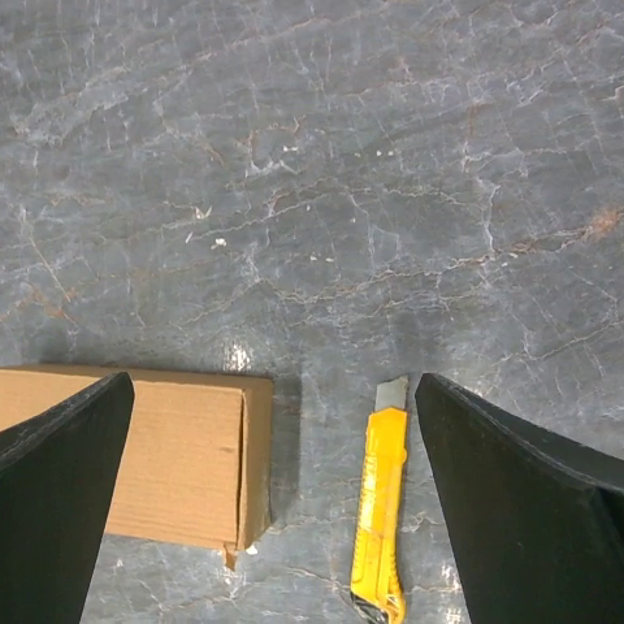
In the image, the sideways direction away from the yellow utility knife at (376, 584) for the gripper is left.
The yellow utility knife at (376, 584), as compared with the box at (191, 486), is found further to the right in the image.
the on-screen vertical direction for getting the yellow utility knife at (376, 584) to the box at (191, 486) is up
